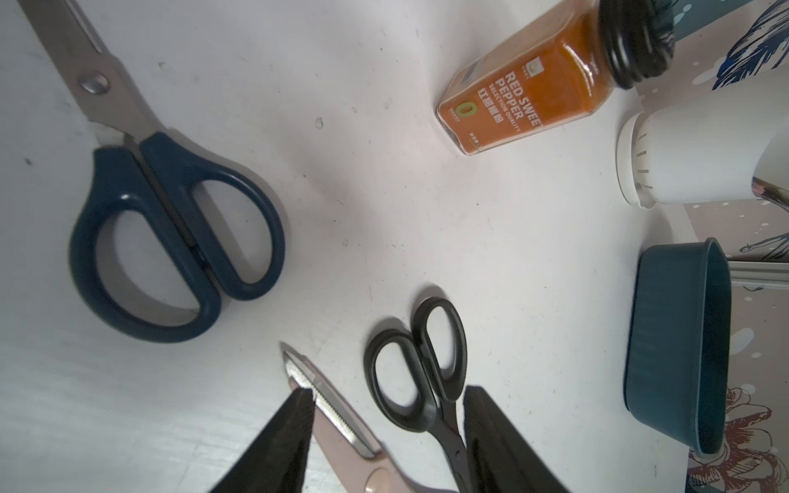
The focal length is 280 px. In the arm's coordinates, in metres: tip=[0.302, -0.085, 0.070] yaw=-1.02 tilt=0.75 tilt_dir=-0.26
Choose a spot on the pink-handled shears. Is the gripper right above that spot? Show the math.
Pink-handled shears: pixel (337, 410)
Where the gripper would land: (325, 346)
Gap right in the picture ≈ 0.006 m
Gap up in the picture ≈ -0.032 m
Picture right, in the arm's axes = (cos(yaw), sin(yaw)) = (cos(-1.02), sin(-1.02)) = (0.523, -0.852)
Picture up, in the arm's axes = (-sin(yaw), cos(yaw)) = (0.852, 0.523)
Move = gap right · picture right + gap up · picture up = 0.006 · (0.523, -0.852) + (-0.032) · (0.852, 0.523) = (-0.024, -0.022) m
Goal = tip + move = (0.302, -0.085) + (-0.024, -0.022) = (0.278, -0.107) m
Distance to move = √((-0.024)² + (-0.022)²) = 0.033 m
Lined up (within 0.02 m)? 0.033 ≥ 0.02, so no
